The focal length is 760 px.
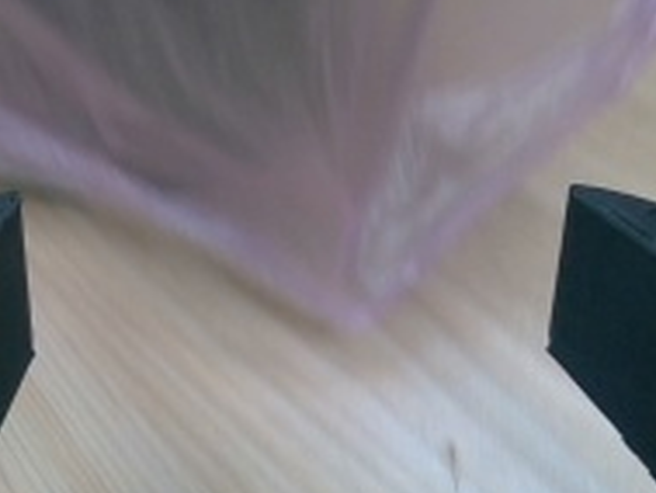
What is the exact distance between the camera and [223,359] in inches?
7.77

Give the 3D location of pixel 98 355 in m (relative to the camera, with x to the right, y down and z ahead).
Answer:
(-0.060, 0.029, 0.194)

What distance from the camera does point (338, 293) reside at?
212mm

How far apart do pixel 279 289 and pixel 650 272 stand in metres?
0.134

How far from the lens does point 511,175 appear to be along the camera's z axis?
23.9 cm

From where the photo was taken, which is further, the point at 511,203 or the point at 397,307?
the point at 511,203

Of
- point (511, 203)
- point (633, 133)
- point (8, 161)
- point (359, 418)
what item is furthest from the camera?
point (633, 133)

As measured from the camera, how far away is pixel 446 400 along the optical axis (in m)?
0.197

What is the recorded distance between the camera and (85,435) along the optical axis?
0.182 m

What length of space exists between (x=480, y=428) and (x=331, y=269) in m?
0.056

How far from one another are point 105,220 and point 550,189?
0.135 metres

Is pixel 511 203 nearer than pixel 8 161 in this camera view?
No

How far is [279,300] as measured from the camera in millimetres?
209

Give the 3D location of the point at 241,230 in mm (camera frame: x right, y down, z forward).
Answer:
(-25, -5, 214)

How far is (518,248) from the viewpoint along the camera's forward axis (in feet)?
0.744

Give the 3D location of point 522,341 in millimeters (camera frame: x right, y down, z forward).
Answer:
(50, 24, 209)

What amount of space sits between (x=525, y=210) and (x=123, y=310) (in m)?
0.122

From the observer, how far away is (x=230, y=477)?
0.180m

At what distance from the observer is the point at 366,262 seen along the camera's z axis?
21.5 centimetres

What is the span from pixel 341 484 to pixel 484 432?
38 mm

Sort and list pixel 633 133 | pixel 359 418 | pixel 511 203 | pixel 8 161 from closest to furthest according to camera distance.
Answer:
1. pixel 359 418
2. pixel 8 161
3. pixel 511 203
4. pixel 633 133

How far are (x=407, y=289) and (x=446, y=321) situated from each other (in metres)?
0.013
